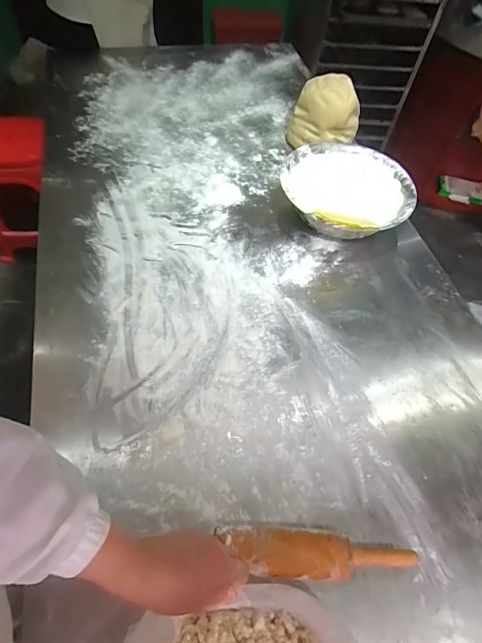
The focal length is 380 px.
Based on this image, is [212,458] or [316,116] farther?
[316,116]

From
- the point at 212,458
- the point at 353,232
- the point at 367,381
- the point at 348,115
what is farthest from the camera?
the point at 348,115

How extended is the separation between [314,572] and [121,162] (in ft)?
2.961

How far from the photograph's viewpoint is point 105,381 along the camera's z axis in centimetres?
60.4

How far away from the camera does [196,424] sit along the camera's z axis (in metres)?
0.581

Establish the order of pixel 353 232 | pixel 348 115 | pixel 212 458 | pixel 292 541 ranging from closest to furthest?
pixel 292 541, pixel 212 458, pixel 353 232, pixel 348 115

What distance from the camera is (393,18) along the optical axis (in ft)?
5.352

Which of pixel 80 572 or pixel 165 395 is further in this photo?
pixel 165 395

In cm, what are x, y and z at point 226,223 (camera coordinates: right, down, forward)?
(-3.2, -21.1, 82.9)

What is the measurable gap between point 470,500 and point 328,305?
375 mm

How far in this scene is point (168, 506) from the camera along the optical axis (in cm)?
51.7

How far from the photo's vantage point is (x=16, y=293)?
159.1 cm

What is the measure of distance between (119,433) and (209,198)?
54.7cm

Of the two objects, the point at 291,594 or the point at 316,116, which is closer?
the point at 291,594

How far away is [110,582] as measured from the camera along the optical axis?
1.090 feet

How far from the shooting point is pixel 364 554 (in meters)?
0.484

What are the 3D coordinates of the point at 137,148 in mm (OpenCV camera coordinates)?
(-254, -426, 943)

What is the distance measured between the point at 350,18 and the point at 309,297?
1.532 m

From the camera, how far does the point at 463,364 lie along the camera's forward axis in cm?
68.6

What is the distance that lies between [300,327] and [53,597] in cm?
52.1

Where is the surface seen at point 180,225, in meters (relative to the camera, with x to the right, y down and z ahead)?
(-0.128, -0.203, 0.815)

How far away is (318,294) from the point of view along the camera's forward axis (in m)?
0.740

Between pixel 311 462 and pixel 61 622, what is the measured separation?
370mm
